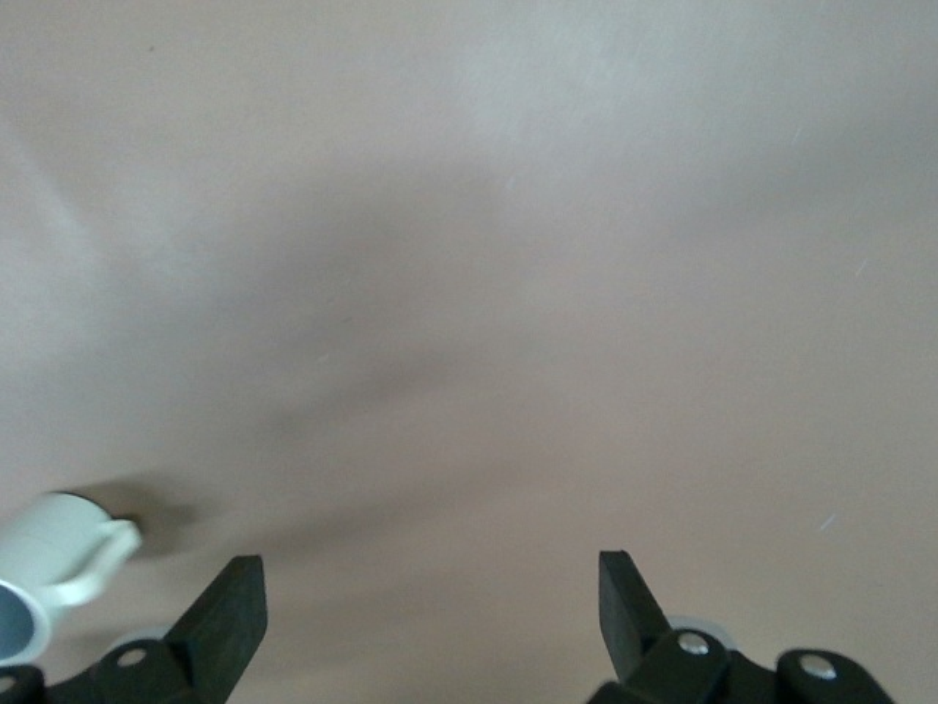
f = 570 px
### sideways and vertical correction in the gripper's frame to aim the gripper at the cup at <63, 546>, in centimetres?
Left by 29.7 centimetres, down by 11.6 centimetres.

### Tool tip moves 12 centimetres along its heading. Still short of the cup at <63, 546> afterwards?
Yes.

